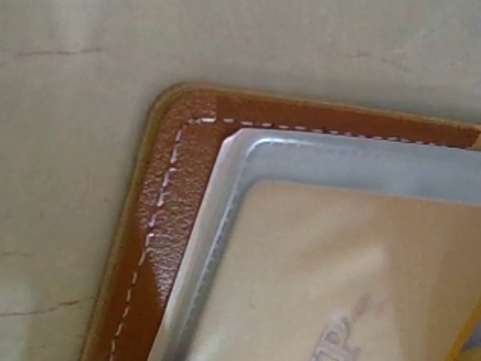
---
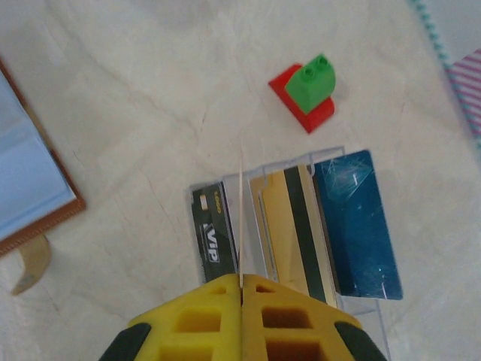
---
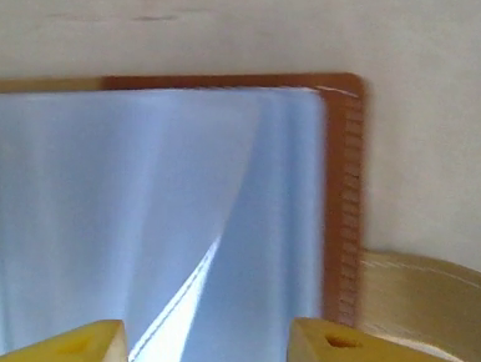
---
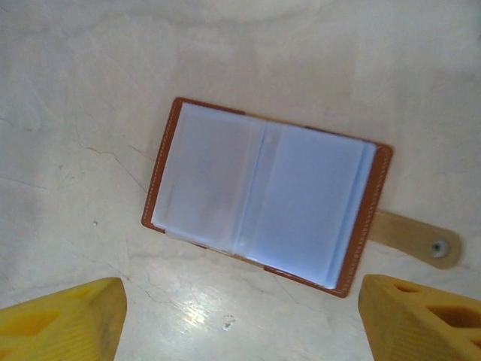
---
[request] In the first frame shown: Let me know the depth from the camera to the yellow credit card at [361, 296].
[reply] 100 mm
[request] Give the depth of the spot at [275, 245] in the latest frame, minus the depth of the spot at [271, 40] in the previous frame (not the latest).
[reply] 94 mm
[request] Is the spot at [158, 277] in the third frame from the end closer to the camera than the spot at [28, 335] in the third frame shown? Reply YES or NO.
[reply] NO
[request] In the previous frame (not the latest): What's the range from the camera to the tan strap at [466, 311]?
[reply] 108 mm
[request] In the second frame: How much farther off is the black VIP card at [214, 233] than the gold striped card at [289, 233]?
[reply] 31 mm
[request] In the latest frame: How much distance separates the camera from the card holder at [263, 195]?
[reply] 203 mm
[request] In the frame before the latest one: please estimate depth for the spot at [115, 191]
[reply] 104 mm
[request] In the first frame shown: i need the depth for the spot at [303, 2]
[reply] 74 mm
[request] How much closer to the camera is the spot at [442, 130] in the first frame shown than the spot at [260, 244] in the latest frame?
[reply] 108 mm
